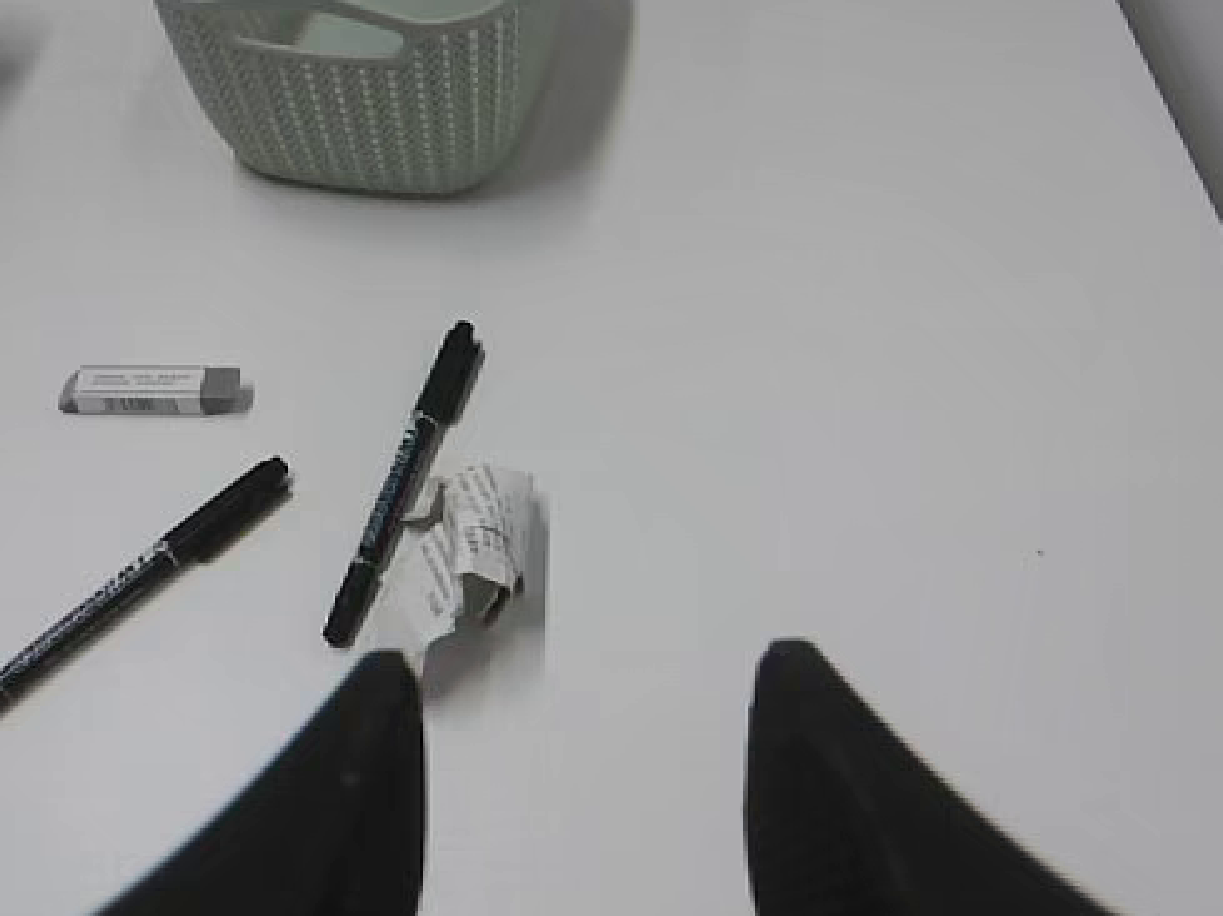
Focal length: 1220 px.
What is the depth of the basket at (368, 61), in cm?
47.1
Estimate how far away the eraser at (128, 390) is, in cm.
42.5
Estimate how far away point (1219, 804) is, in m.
0.356
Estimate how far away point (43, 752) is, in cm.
36.2
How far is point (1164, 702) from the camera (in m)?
0.376
